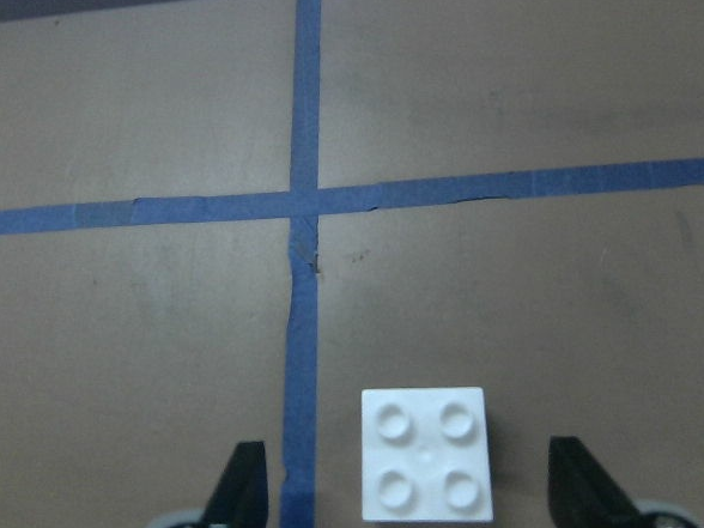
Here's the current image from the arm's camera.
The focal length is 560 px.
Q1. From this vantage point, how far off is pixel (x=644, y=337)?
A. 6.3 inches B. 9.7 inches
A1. A

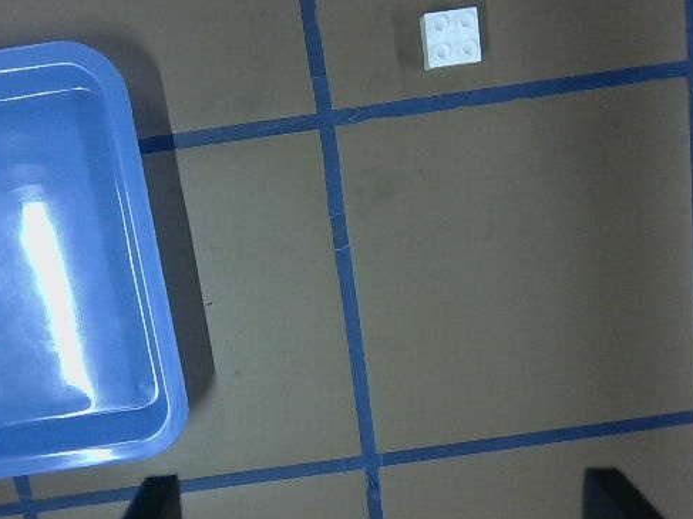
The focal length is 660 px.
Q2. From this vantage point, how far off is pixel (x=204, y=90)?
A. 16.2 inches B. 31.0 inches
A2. A

